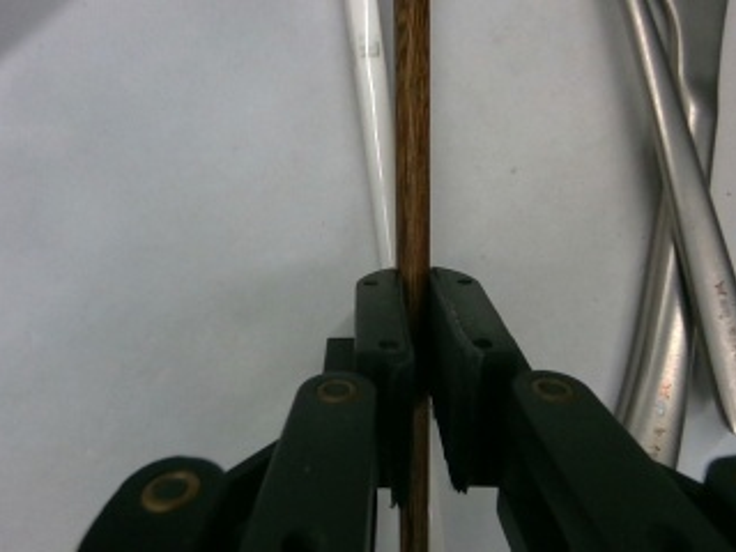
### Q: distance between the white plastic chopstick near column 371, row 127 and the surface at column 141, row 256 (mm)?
roughly 60 mm

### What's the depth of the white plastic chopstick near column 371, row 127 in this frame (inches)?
roughly 4.6 in

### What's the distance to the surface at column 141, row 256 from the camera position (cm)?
roughly 11.2 cm

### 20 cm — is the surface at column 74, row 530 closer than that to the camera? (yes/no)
yes

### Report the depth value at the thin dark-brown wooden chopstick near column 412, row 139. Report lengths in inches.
roughly 4.2 in

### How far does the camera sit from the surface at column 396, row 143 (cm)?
roughly 11.5 cm

